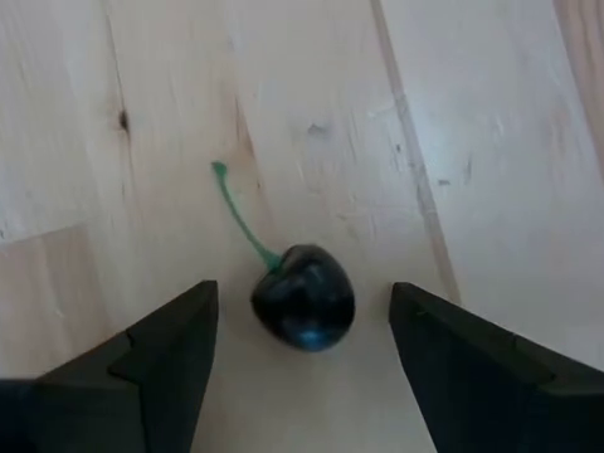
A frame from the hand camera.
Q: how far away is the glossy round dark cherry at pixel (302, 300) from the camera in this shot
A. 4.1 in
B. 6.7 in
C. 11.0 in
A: A. 4.1 in
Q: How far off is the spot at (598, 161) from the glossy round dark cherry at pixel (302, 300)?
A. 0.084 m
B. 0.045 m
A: A. 0.084 m
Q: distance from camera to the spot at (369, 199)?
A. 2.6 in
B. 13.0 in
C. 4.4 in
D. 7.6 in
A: C. 4.4 in
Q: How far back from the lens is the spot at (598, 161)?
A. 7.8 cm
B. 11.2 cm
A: B. 11.2 cm
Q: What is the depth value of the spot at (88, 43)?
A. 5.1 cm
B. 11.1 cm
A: B. 11.1 cm
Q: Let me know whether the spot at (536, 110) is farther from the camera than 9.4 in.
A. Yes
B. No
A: B. No
